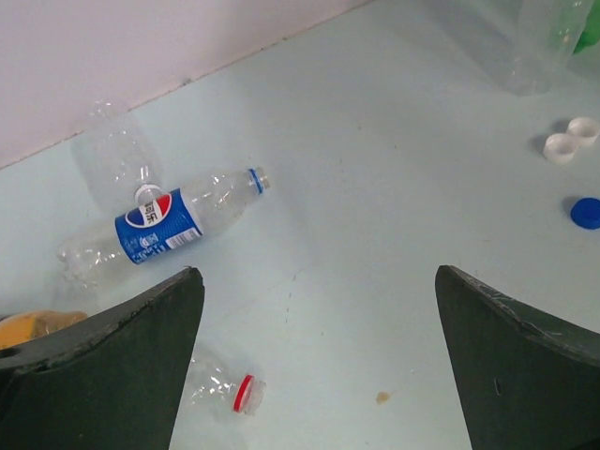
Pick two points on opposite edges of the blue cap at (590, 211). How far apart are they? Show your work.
Actual size ≈ 3.1 cm
Edge pixels: (583, 227), (597, 199)
Apparent size = √((597 - 583)² + (227 - 199)²) = 31 px
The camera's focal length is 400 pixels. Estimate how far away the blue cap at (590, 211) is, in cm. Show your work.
Distance = focal length · actual size / apparent size = 400 · 3.1 / 31 = 40.0 cm
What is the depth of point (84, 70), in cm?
57.4
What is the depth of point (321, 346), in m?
0.37
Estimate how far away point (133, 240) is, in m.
0.41
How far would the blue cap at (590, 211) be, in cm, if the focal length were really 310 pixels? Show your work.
Distance = focal length · actual size / apparent size = 310 · 3.1 / 31 = 31.0 cm
